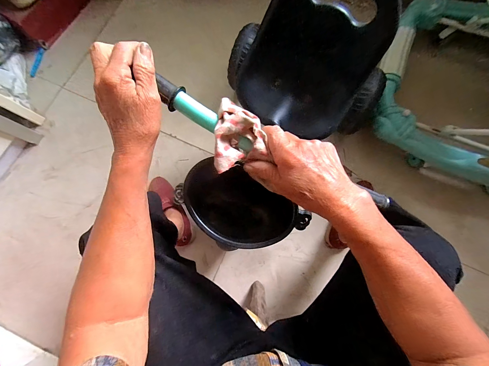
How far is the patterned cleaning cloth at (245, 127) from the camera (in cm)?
25.6
